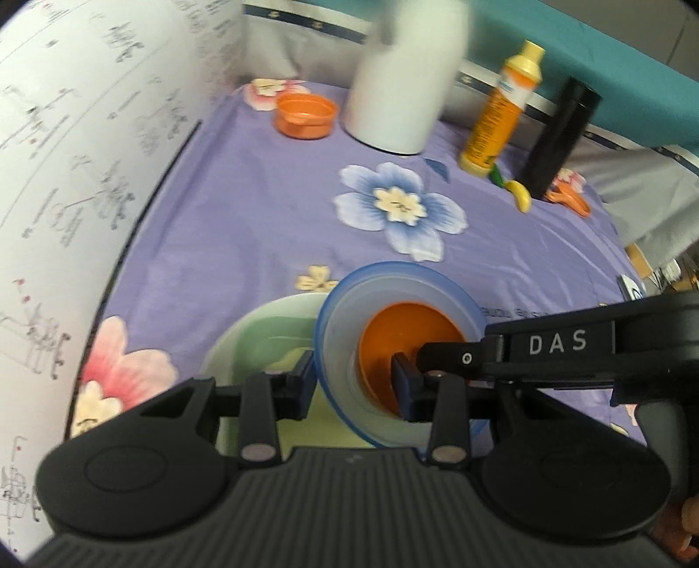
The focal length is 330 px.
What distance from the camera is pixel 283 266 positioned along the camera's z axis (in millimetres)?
287

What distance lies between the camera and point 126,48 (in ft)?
0.675

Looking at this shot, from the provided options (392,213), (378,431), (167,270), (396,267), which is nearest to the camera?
(378,431)

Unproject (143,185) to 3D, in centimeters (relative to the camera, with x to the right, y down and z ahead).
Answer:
(-22.2, -10.1, 28.2)

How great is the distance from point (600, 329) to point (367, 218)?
300mm

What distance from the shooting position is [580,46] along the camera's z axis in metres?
0.329

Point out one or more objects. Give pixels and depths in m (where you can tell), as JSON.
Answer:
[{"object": "blue bowl", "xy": [344, 306], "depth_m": 0.160}, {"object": "person", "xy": [692, 514]}]

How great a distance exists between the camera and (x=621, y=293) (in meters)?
0.406

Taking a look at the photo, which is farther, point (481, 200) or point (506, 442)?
point (481, 200)

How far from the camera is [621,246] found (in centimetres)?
52.9

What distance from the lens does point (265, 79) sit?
1.658 feet

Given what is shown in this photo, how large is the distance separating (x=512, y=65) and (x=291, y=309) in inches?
16.95

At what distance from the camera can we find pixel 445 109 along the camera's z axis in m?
0.525

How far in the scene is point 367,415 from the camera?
5.56 inches

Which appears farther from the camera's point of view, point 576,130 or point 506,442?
point 576,130

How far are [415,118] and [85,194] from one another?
1.376 feet

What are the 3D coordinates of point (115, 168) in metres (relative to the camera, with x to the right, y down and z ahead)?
(-0.227, -0.107, 0.236)

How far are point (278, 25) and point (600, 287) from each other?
0.706m
